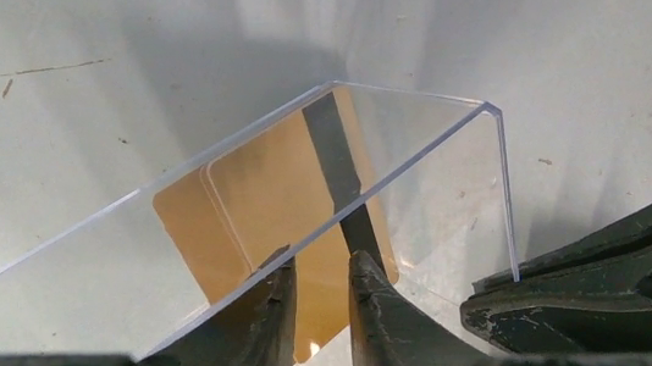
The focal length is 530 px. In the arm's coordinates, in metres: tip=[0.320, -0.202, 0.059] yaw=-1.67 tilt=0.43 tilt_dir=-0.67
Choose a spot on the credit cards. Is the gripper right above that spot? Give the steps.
Credit cards: pixel (263, 208)
Going straight down, the gripper lands at: (290, 187)
Error right in the image ~ -0.010 m
Error up in the image ~ -0.007 m
Image right, in the arm's axes = (cos(yaw), sin(yaw)) = (cos(-1.67), sin(-1.67)) = (-0.099, -0.995)
Image up, in the arm's axes = (-sin(yaw), cos(yaw)) = (0.995, -0.099)
Move = error right * image right + error up * image up = -0.010 * (-0.099, -0.995) + (-0.007) * (0.995, -0.099) = (-0.006, 0.011) m
New position = tip + move = (0.320, -0.202) + (-0.006, 0.011) = (0.314, -0.191) m
Length of the move = sqrt((-0.006)**2 + 0.011**2) = 0.013 m
Lined up (within 0.02 m)? 0.013 < 0.02, so yes
